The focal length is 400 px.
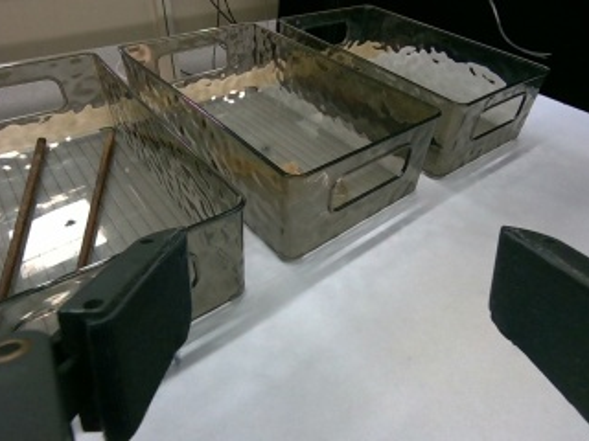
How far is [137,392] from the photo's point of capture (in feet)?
0.233

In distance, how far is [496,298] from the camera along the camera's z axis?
9.4 cm

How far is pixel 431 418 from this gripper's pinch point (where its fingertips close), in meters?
0.147

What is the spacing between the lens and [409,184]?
33.7 centimetres

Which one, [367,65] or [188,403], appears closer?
[188,403]

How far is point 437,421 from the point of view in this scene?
206 mm

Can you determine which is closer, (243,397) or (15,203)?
(243,397)

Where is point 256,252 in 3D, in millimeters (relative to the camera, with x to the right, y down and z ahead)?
(-27, 23, 293)

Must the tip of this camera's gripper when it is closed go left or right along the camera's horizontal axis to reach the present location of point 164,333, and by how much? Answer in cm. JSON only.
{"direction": "left", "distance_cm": 4.1}

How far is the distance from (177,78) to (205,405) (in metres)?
0.341

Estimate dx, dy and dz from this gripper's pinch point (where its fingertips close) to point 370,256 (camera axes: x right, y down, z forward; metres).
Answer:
(0.042, 0.019, 0.181)

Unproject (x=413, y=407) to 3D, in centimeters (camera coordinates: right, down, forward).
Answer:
(6.4, 10.1, 21.2)

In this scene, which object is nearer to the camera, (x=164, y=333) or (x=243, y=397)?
(x=164, y=333)

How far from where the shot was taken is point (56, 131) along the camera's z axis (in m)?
0.383

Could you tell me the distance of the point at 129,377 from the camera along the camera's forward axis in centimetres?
6.9

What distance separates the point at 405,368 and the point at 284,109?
32.0cm

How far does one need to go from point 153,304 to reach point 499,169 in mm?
389

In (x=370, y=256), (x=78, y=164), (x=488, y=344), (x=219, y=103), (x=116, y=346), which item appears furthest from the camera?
(x=219, y=103)

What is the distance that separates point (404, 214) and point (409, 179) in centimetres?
3.0

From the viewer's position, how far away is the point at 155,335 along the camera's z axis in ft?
0.260

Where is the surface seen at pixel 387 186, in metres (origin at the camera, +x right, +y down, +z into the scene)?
(0.073, -0.027, 0.312)

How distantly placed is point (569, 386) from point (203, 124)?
0.904 ft

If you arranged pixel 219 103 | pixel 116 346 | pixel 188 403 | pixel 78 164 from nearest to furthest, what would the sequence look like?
pixel 116 346 → pixel 188 403 → pixel 78 164 → pixel 219 103

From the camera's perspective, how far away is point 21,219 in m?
0.297

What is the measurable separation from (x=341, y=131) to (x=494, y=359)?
255mm

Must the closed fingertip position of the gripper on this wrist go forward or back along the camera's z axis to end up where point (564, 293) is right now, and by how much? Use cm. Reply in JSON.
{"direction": "back", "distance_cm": 4.0}

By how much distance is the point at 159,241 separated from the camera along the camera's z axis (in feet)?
0.298
